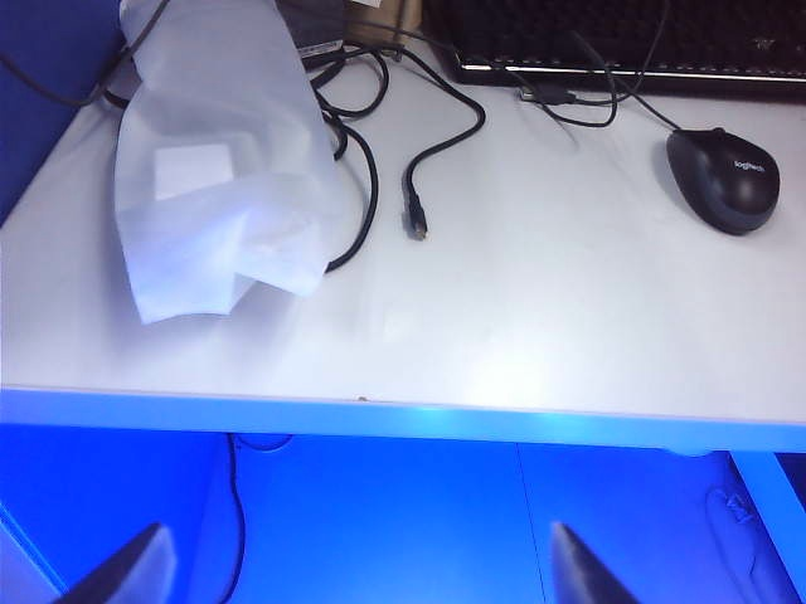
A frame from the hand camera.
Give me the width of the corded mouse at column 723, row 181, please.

6.0 cm

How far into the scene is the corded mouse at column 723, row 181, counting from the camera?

36.0 cm

